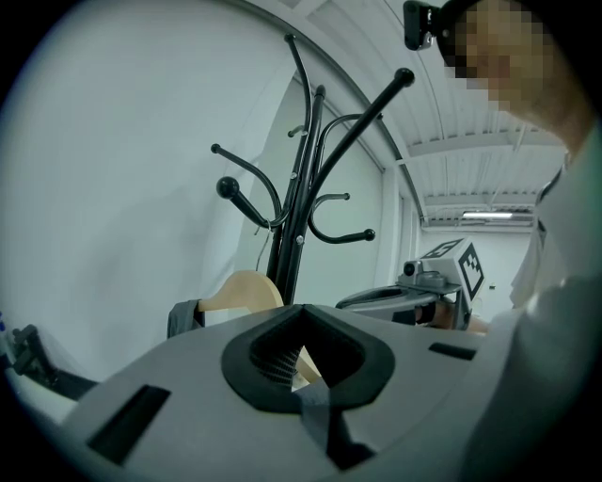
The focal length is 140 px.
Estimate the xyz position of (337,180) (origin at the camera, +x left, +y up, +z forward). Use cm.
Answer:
(-27.5, 45.6, 104.7)

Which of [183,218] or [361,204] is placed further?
[361,204]

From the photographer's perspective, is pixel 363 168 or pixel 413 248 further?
pixel 413 248

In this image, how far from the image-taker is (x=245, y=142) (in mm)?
426

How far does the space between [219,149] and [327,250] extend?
2.828ft

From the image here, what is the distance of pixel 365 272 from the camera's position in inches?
55.18

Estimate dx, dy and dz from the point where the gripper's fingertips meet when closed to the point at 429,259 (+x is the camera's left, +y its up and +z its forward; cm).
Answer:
(-15.7, 2.6, 3.7)

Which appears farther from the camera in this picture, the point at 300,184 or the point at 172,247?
the point at 172,247

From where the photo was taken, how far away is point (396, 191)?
1598mm

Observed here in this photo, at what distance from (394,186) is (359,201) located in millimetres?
780

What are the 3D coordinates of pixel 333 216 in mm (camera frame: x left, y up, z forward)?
(-229, 164, 1014)

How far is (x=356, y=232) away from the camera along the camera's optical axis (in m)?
1.22

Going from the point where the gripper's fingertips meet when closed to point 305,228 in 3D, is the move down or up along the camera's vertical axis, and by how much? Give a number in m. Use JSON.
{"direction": "up", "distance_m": 0.069}

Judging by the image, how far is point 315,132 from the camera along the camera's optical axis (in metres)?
0.24

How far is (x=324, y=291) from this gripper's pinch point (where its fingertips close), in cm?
93.9

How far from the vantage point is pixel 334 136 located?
3.436ft

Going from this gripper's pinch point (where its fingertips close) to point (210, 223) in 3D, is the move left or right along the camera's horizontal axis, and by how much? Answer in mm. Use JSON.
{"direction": "left", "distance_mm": 281}

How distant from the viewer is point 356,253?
1.25 metres

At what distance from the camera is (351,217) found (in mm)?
1171

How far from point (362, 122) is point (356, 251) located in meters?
1.23

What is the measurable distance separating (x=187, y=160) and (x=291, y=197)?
0.39 m

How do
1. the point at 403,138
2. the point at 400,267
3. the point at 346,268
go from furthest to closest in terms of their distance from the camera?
the point at 400,267
the point at 403,138
the point at 346,268

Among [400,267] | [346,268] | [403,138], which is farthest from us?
[400,267]

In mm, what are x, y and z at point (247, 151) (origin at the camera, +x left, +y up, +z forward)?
(192, 309, 437)

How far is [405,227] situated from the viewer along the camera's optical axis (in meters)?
2.29

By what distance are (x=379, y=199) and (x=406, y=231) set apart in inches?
47.70

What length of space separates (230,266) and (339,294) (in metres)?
0.94
